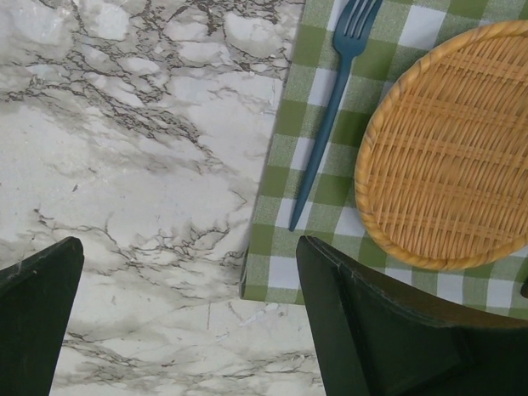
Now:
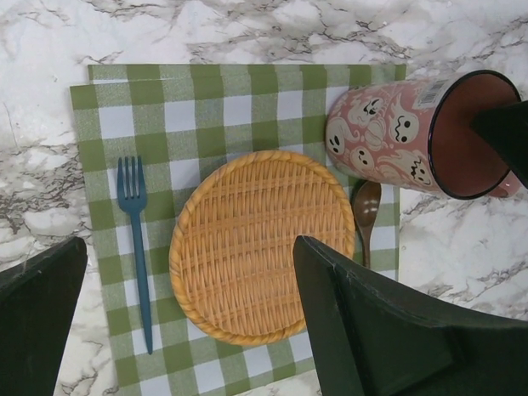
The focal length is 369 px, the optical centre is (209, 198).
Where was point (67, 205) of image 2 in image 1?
[276, 20]
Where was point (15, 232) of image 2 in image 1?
[210, 33]
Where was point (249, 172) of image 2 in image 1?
[508, 47]
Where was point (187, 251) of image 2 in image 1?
[389, 124]
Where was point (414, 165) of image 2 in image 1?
out of view
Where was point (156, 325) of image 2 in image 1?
[310, 202]
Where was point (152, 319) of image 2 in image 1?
[310, 193]
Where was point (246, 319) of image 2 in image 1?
[411, 231]
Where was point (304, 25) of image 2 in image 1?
out of view
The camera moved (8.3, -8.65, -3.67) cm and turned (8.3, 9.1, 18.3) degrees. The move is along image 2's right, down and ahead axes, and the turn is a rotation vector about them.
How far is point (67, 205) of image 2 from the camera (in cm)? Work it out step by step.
In image 1: (276, 20)
Lens distortion: small
Without the rotation = (276, 20) rotated by (-8.3, -9.1, -18.3) degrees = (168, 80)
Parallax in y = 80 - 205 = -125 px
Pixels from centre = 80 - 198 = -118 px
Depth = (focal length × move down - pixels from centre × move ahead) / parallax = (369 × (-8.65) - (-118) × (-3.67)) / (-125) = (-3191.85 - 433.06) / (-125) = -3624.91 / (-125) = 29.0 cm
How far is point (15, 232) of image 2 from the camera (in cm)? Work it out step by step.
In image 1: (210, 33)
Lens distortion: small
Without the rotation = (210, 33) rotated by (-8.3, -9.1, -18.3) degrees = (111, 107)
Parallax in y = 107 - 232 = -125 px
Pixels from centre = 107 - 198 = -91 px
Depth = (focal length × move down - pixels from centre × move ahead) / parallax = (369 × (-8.65) - (-91) × (-3.67)) / (-125) = (-3191.85 - 333.97) / (-125) = -3525.82 / (-125) = 28.2 cm
